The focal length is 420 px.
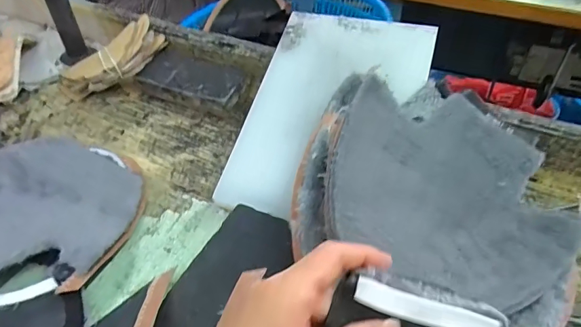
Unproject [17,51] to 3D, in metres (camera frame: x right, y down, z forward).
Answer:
(-0.392, -0.160, 0.597)

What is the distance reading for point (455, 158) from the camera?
1.180ft

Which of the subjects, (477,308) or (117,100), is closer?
(477,308)

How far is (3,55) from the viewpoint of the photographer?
1.911 feet

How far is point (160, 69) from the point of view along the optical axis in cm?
62.3

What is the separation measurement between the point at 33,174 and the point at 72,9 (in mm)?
311

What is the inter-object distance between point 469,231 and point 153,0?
116.6 cm

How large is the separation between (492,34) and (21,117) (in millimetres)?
1300

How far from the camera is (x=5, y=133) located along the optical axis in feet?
1.868

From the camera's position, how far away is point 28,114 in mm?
595

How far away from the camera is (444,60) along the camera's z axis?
4.581ft

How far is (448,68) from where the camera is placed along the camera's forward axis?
140.7 centimetres

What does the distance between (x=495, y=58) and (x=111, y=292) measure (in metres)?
1.366

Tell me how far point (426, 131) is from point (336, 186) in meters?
0.105

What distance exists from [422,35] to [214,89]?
288mm

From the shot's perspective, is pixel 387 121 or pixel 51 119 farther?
pixel 51 119

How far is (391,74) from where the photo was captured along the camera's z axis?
19.94 inches

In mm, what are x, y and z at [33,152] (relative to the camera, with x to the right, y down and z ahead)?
(-304, -13, 493)

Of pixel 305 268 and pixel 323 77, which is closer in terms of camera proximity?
pixel 305 268

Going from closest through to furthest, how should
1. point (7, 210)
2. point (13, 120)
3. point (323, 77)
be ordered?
point (7, 210) < point (323, 77) < point (13, 120)

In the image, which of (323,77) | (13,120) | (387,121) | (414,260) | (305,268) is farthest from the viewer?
(13,120)

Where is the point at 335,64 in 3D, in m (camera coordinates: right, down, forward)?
(0.057, -0.126, 0.529)

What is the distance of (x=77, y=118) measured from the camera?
596 mm
